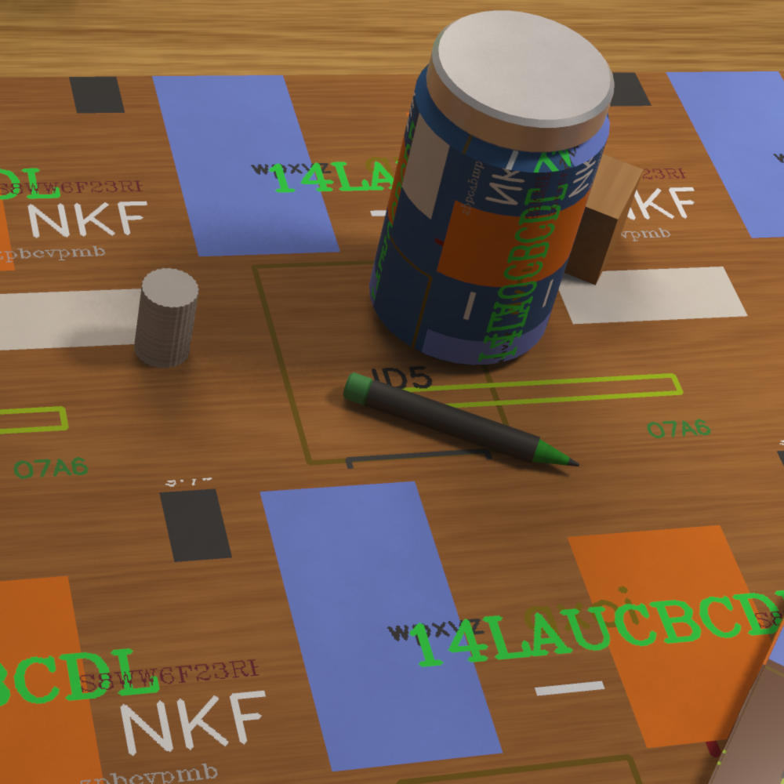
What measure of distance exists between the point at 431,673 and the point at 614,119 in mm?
334

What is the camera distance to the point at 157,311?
0.760m

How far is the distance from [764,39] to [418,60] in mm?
398

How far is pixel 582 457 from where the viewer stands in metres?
0.787

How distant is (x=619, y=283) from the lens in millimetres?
861

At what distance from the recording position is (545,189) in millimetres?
742

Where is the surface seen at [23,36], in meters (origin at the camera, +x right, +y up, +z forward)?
(-0.354, 0.341, 1.985)

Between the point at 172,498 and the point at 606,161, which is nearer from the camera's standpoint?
the point at 172,498

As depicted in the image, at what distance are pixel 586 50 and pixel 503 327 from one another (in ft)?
0.360

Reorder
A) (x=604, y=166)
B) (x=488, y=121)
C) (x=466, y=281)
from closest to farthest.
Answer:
(x=488, y=121), (x=466, y=281), (x=604, y=166)

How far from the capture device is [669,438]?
80.2cm

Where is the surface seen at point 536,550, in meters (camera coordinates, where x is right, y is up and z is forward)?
(0.052, -0.058, 0.750)

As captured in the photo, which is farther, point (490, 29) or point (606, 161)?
point (606, 161)

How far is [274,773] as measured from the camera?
0.664 meters

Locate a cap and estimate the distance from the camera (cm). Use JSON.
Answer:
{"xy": [165, 317], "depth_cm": 76.2}

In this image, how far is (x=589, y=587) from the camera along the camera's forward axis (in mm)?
742

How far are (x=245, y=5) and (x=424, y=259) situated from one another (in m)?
1.362

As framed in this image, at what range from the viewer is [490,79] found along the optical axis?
2.408 feet
